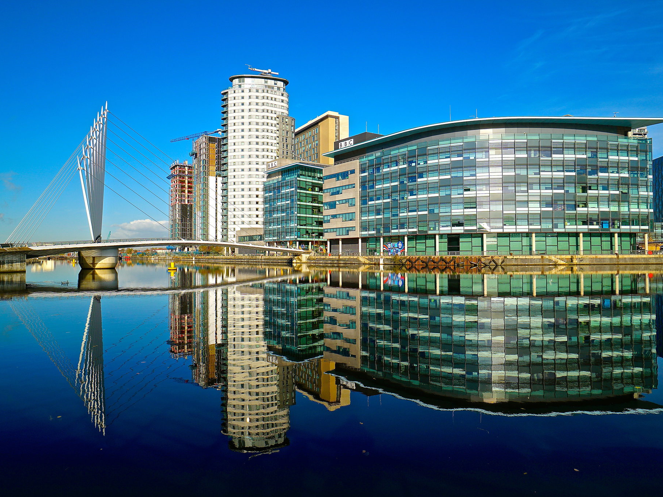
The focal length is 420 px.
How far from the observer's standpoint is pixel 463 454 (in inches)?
237

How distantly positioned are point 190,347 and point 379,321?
8.18 metres

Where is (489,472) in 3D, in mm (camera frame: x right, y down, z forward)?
(2114, 2998, 5540)

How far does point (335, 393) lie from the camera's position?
8.99 meters

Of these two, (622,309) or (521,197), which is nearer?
(622,309)

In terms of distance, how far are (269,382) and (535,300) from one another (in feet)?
64.0

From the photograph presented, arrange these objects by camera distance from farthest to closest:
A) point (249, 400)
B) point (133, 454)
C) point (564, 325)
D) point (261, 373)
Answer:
point (564, 325) > point (261, 373) > point (249, 400) > point (133, 454)

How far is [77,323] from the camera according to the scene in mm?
18930

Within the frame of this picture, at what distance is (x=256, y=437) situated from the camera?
6.89 m

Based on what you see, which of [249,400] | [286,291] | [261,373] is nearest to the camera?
[249,400]

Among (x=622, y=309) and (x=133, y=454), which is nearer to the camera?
(x=133, y=454)

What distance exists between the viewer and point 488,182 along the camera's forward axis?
248 feet

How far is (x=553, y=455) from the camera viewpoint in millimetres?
5940

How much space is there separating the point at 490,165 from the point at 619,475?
7687cm

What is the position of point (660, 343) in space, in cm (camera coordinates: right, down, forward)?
(1047, 303, 1310)

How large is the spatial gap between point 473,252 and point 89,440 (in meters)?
75.7

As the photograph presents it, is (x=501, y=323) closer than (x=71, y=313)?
Yes

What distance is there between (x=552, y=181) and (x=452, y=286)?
50.3 m

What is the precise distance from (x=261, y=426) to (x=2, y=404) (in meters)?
5.47

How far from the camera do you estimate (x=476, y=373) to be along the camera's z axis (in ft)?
33.7

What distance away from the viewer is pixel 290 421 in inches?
299

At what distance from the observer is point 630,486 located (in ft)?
16.7

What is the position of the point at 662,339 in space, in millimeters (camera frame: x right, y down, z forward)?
(11040, 3034, 13762)
